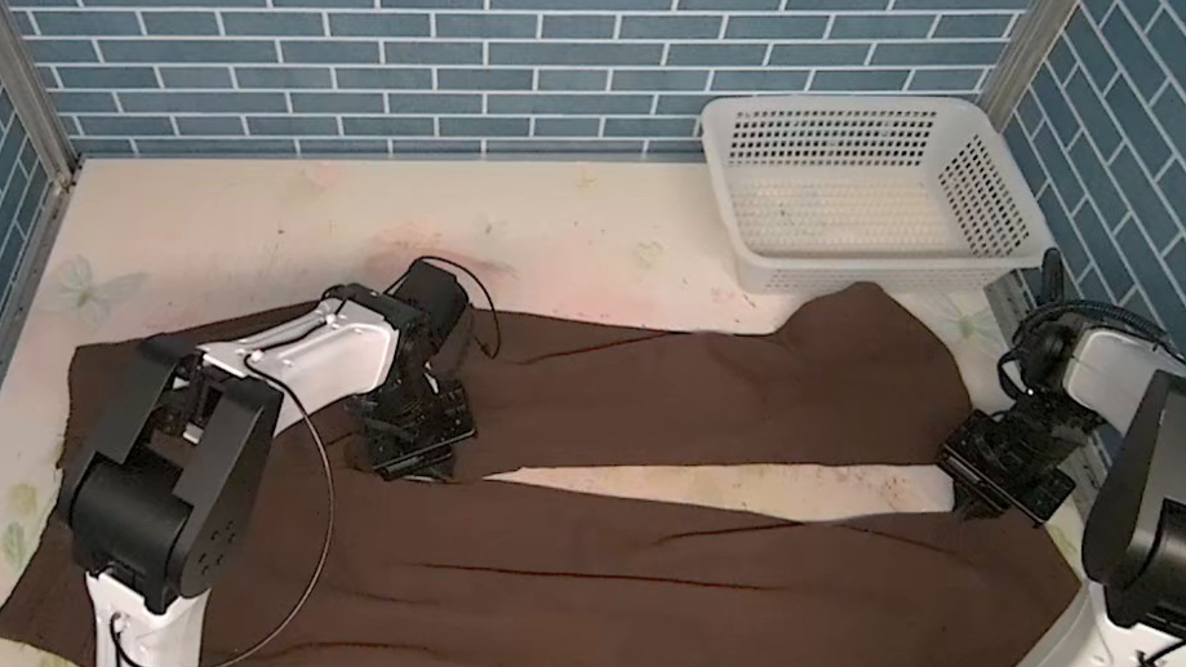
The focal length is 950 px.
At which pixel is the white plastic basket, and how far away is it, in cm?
(812, 194), 119.9 cm
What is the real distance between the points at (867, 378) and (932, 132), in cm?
35.8
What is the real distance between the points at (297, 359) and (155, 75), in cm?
69.2
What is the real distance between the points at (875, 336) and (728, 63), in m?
0.36
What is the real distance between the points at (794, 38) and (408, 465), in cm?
67.7
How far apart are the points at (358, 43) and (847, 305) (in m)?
0.63
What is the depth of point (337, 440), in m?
0.93
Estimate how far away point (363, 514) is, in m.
0.92
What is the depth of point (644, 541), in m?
0.92
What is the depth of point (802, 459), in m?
0.97
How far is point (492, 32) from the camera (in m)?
1.11
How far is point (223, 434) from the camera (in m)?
0.53
